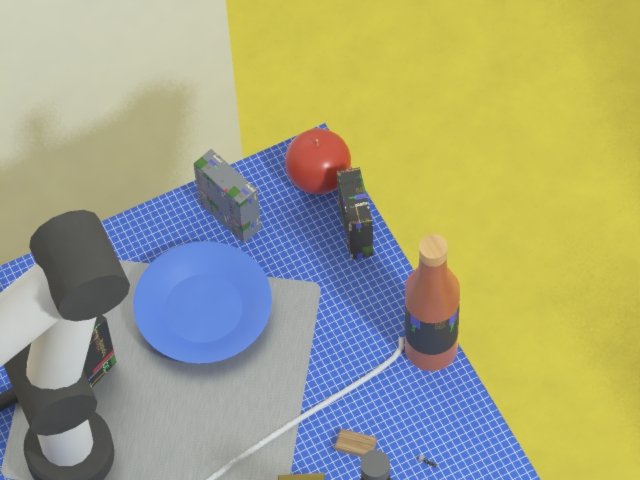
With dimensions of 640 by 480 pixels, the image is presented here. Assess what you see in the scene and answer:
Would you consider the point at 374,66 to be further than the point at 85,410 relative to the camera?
Yes

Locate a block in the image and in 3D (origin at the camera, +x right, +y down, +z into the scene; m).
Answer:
[354, 443], at (0.038, 0.225, 2.656)

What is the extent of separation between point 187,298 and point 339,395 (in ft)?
0.707

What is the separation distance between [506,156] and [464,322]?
28.7 cm

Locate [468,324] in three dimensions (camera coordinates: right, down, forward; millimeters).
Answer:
(212, 120, 3425)

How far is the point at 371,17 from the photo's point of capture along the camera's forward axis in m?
3.697

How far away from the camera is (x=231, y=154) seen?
3481 mm

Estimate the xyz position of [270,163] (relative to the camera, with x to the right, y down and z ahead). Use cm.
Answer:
(-5.9, -9.1, 285.7)

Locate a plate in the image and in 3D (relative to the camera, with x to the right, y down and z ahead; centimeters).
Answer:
(202, 302), at (-13.5, 7.2, 275.9)

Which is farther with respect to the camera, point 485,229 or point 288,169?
point 485,229

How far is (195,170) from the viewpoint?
9.072 feet

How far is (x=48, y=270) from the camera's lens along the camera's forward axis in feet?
7.619

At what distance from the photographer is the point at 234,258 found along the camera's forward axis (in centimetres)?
277.3

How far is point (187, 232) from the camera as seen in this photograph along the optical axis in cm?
281.3

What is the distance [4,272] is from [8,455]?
0.236m

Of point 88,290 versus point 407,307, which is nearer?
point 88,290

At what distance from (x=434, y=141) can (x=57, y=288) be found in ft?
4.438

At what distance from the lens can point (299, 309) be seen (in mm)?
2755

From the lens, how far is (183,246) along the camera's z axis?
2779mm
